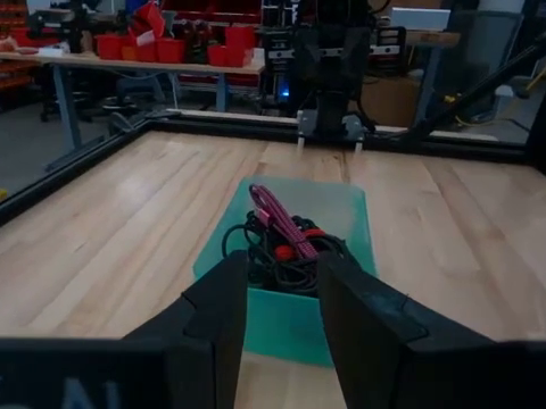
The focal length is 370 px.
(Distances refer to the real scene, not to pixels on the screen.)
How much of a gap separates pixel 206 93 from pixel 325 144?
11.511ft

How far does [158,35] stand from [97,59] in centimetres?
41.5

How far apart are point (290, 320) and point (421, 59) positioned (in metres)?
2.404

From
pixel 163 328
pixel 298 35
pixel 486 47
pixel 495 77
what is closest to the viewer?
pixel 163 328

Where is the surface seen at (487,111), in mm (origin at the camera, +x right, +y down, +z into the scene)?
(1500, -650, 2647)

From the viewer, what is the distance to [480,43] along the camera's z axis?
245.6 cm

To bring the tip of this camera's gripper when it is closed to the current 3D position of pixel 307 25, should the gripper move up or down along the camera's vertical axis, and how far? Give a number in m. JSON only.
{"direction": "up", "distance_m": 0.260}

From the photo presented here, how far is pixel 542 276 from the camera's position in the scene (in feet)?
1.251

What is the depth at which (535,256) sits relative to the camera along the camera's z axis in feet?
1.360

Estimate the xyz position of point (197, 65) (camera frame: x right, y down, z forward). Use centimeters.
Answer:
(-43.2, -79.0, 207.6)

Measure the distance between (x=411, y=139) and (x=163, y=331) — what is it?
71.2 centimetres

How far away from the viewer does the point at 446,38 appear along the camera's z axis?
1983mm

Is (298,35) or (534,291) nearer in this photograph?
(534,291)

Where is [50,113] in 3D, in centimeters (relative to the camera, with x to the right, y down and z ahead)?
(-228.6, -94.0, 366.0)

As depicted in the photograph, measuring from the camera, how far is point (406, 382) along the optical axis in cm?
6.0

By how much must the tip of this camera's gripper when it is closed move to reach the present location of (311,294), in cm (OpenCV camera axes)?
(2.4, 4.8, 16.8)

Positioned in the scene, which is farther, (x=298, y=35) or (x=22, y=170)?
(x=22, y=170)

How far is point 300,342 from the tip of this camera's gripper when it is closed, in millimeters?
171

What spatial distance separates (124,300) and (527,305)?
361 mm

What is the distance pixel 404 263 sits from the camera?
388mm

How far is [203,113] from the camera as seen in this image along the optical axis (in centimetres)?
84.0

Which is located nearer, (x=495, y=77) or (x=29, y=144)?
(x=495, y=77)

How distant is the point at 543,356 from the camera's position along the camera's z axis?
0.037 meters

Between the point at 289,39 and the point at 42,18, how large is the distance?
2.795 meters

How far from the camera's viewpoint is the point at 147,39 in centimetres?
206.6

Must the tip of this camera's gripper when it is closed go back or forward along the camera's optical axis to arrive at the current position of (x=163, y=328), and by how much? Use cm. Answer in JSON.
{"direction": "back", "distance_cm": 4.9}

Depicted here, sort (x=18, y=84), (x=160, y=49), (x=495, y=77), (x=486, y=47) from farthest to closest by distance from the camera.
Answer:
(x=18, y=84)
(x=486, y=47)
(x=160, y=49)
(x=495, y=77)
